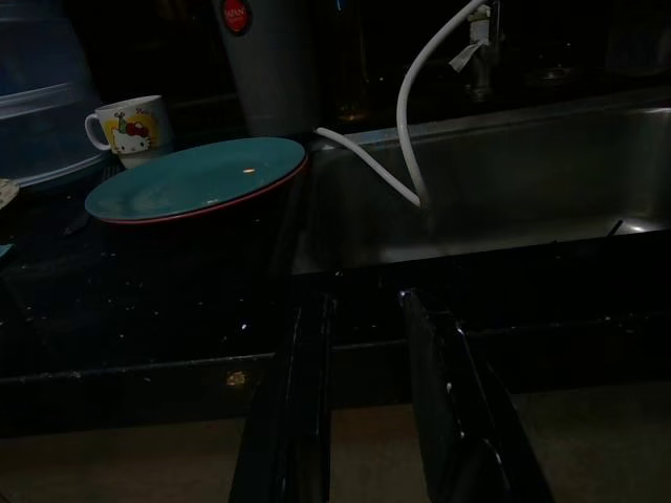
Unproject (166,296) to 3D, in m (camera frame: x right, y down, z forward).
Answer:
(-0.113, 0.030, 0.277)

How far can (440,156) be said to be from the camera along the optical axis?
62.4 cm

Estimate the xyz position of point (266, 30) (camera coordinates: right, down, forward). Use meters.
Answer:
(-0.092, -0.277, 0.538)

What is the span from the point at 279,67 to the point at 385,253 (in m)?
0.308

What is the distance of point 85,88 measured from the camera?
0.596 m

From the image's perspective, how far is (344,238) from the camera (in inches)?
24.62

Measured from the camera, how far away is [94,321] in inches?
10.34

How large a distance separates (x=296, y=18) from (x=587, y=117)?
1.387 ft

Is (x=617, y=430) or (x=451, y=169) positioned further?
(x=451, y=169)

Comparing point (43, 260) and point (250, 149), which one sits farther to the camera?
point (250, 149)

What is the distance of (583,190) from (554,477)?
0.481 metres

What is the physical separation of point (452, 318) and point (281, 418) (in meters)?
0.040

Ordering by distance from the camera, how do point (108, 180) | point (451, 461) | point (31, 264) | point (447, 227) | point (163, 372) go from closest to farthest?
point (451, 461)
point (163, 372)
point (31, 264)
point (108, 180)
point (447, 227)

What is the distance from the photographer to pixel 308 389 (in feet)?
0.238

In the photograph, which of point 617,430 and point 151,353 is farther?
point 617,430

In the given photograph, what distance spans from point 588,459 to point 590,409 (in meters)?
0.051

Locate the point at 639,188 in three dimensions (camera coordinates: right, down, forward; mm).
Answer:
(435, -89, 617)

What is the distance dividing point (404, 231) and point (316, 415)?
609mm

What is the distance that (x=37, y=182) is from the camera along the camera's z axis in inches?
21.79

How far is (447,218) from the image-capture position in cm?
66.8

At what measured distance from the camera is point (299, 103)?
1.941ft

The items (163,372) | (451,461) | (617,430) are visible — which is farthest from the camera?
(617,430)

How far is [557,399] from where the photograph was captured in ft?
0.826
